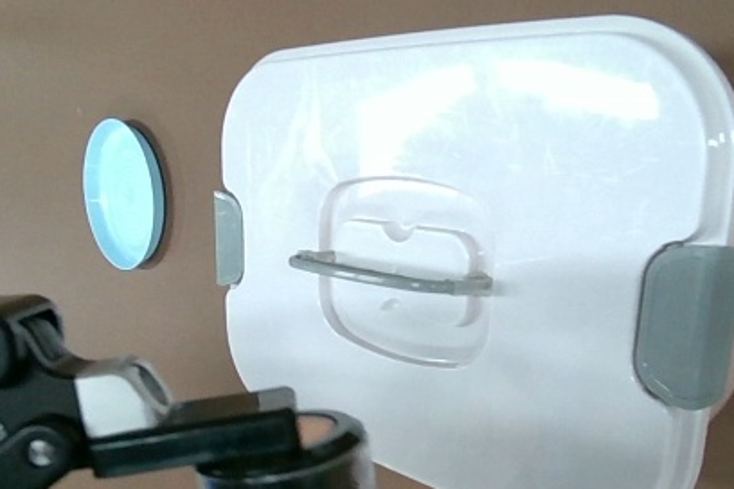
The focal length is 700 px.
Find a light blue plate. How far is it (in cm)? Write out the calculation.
Position in the image: (121, 169)
Opposite edges: (116, 120), (131, 268)
Apparent size = sqrt((131 - 116)**2 + (268 - 120)**2) = 149 px
Real size ~ 18.3 cm
Distance = focal length * real size / apparent size = 700 * 18.3 / 149 = 86.0 cm
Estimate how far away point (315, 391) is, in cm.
44.5
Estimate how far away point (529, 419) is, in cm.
33.7
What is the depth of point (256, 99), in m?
0.433
